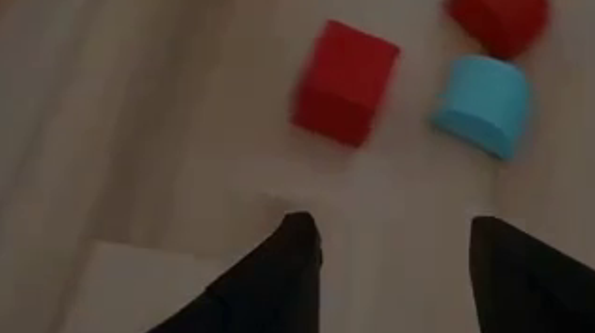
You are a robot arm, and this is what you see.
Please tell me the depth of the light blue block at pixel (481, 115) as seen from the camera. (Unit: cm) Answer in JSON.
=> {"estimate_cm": 22.9}
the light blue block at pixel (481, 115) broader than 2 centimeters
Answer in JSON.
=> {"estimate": true}
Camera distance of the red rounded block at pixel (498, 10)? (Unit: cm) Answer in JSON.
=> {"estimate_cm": 25.2}
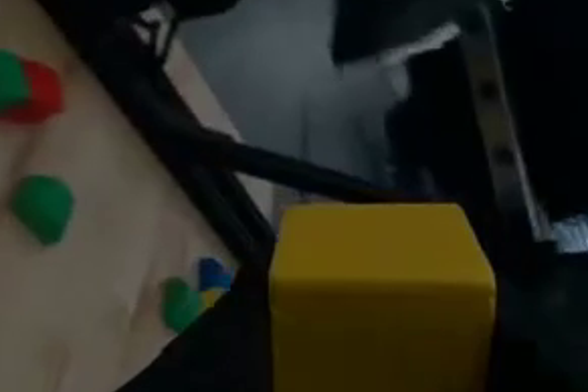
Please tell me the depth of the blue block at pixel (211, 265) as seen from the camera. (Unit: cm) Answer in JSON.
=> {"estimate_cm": 60.8}
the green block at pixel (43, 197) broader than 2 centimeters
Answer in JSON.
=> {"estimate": true}
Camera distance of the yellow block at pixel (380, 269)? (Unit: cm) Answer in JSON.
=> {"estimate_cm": 9.2}
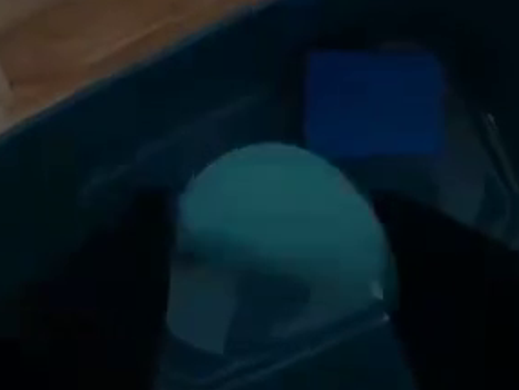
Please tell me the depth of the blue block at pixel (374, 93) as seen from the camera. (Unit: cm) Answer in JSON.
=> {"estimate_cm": 16.3}
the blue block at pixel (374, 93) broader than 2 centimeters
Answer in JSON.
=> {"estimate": true}
